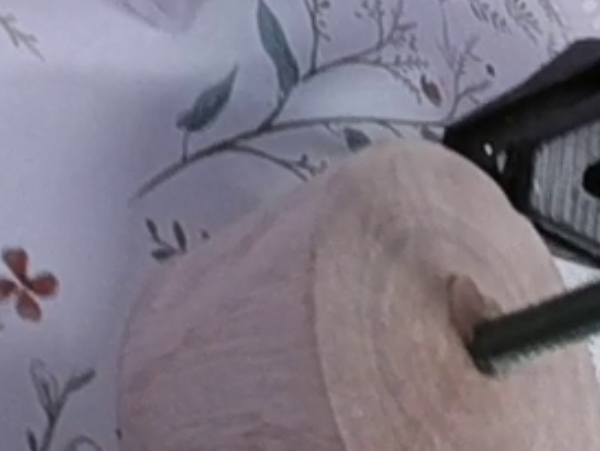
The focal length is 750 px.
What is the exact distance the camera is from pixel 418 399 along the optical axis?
0.336ft

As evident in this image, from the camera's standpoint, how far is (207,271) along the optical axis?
4.72 inches

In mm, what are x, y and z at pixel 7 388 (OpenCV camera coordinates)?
(-46, 25, 109)

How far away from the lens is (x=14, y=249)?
119 millimetres

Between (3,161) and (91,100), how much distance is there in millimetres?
26

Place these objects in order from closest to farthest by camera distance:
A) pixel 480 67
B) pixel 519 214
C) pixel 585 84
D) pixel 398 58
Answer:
pixel 519 214, pixel 585 84, pixel 398 58, pixel 480 67

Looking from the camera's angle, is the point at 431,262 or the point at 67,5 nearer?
the point at 431,262

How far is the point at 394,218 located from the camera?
115mm

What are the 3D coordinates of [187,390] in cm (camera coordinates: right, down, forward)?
(-1.7, 2.4, 11.0)

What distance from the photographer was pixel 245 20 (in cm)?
18.6

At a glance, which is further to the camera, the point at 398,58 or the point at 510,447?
the point at 398,58

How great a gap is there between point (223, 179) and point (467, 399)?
7.5 centimetres

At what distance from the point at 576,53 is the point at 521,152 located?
6.4cm

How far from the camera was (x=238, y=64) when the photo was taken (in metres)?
0.179

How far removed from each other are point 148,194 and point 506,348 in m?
0.074

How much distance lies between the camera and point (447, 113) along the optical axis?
0.813ft

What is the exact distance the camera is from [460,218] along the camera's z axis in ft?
0.418

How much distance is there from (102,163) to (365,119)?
0.093m

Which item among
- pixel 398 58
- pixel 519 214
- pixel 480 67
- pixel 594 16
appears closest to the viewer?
pixel 519 214

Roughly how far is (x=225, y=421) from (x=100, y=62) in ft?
0.264

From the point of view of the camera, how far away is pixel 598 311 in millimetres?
105

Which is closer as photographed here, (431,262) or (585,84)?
(431,262)

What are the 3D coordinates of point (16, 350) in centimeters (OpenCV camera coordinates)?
(-4.5, 2.0, 11.3)
